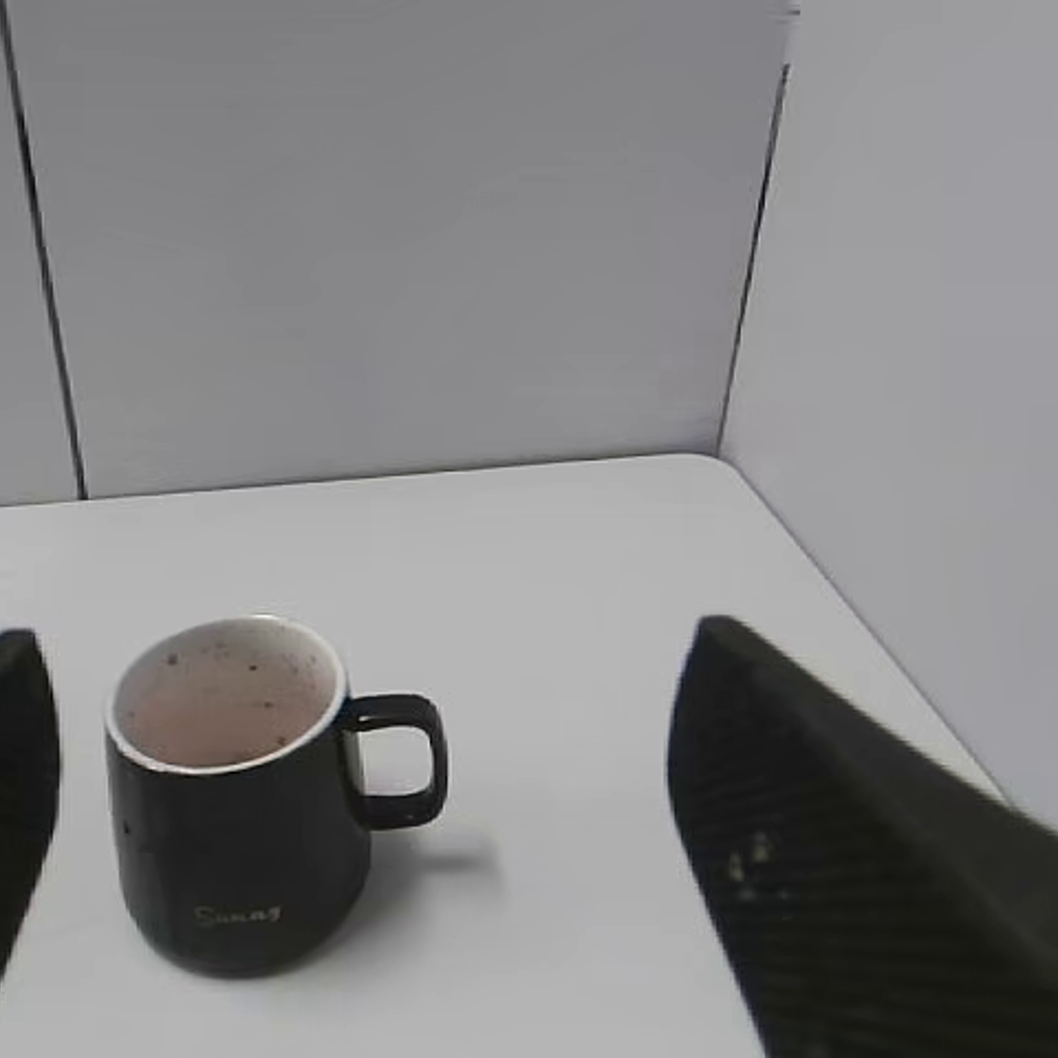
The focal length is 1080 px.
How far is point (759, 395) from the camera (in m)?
0.615
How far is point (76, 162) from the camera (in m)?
0.543
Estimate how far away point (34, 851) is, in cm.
11.3
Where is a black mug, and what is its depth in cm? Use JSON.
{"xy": [234, 796], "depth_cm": 32.2}
